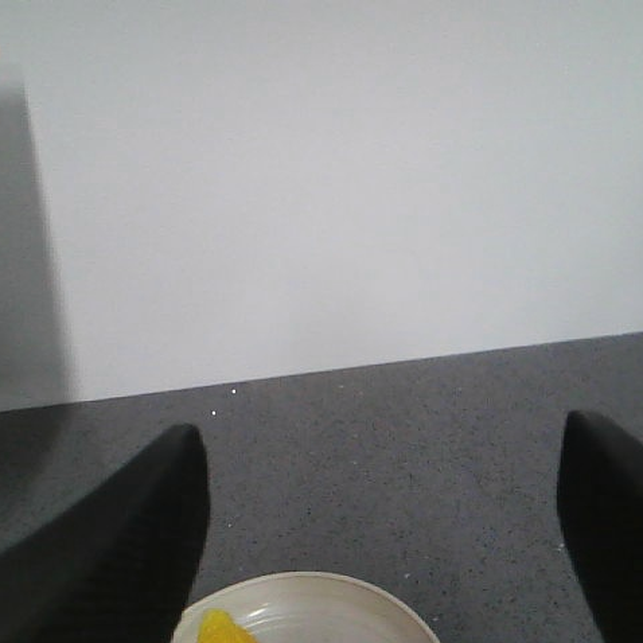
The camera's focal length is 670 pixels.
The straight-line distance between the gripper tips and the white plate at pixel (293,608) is 31.5 cm.
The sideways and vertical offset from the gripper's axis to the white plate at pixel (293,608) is 4.6 cm to the left and 24.2 cm down.
